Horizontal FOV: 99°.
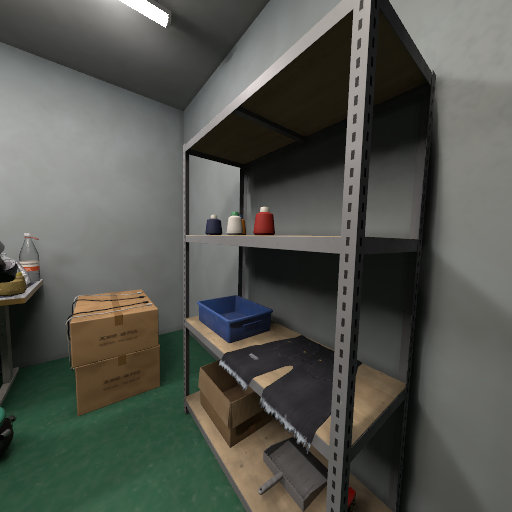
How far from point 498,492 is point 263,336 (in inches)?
34.93

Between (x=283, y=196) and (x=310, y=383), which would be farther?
(x=283, y=196)

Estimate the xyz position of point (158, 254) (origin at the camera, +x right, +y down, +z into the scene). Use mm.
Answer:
(-1109, -17, 2461)

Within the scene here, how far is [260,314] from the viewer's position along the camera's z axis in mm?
1158

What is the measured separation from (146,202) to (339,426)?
249.6 cm

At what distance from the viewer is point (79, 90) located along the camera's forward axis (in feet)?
6.378

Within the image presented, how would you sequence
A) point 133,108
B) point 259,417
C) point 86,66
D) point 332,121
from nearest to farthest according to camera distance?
point 332,121 < point 259,417 < point 86,66 < point 133,108

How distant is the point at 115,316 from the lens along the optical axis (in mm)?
1439

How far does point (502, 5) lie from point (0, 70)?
2938 mm

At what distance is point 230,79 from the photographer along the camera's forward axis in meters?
1.695

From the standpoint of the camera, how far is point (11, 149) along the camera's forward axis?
172.5 centimetres

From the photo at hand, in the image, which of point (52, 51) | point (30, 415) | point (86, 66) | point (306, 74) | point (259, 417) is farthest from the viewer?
point (86, 66)

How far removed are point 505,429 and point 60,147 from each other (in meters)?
3.100

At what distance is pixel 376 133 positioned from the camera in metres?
0.862

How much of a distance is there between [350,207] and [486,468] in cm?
89.9

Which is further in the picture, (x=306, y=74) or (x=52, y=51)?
(x=52, y=51)

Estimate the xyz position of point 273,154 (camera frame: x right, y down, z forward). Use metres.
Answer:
(0.107, -0.621, 1.323)

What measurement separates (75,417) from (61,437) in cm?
14.1

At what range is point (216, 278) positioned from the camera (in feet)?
6.513

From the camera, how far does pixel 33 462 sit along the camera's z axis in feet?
3.583

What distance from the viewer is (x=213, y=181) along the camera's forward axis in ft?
6.474

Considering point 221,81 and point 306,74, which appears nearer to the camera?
point 306,74

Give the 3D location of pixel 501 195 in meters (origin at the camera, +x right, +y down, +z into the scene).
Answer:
(0.689, -0.170, 0.607)
